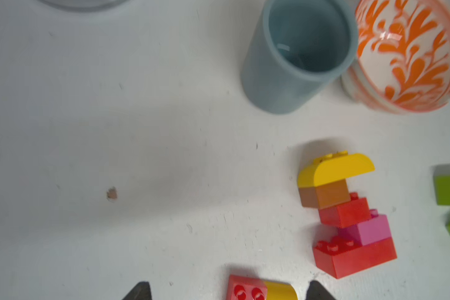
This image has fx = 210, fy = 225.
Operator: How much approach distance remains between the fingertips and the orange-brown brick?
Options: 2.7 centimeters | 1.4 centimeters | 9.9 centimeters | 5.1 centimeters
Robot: 9.9 centimeters
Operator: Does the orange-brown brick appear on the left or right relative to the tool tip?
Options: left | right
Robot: right
